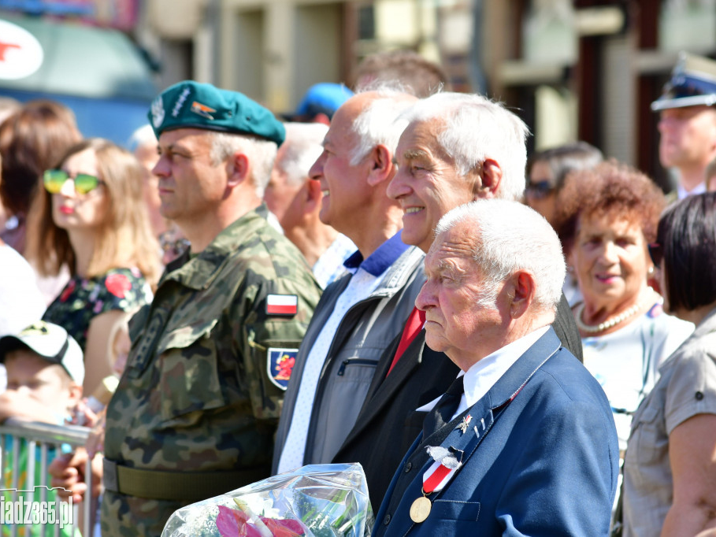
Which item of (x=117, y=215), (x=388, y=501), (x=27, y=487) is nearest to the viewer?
(x=388, y=501)

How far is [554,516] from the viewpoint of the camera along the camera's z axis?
4.01 m

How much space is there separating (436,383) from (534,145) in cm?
2093

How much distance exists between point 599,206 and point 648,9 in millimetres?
15180

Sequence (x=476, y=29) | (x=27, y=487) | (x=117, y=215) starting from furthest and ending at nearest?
(x=476, y=29), (x=117, y=215), (x=27, y=487)

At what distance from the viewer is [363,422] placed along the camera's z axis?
17.6 ft

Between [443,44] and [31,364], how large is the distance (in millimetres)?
20806

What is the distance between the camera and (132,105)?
2037cm

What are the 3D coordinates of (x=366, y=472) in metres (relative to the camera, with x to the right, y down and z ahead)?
(0.02, 0.52, 5.25)

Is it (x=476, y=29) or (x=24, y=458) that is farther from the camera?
(x=476, y=29)

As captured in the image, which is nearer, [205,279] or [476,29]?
[205,279]

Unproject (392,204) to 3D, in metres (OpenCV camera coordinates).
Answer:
(0.11, -0.20, 6.44)

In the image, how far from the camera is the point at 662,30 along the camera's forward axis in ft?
75.1

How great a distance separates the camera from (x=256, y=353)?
263 inches

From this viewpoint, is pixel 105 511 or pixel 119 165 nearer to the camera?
pixel 105 511

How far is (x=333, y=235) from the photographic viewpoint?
33.1 ft

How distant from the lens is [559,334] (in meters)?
5.18

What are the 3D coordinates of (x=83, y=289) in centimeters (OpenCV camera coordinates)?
(-129, 10, 973)

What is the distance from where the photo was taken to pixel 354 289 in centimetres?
640

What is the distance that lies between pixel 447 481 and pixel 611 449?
349mm

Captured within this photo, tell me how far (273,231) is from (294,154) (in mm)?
2498

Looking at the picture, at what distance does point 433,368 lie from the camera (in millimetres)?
5200

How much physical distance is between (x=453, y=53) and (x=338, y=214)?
73.0ft
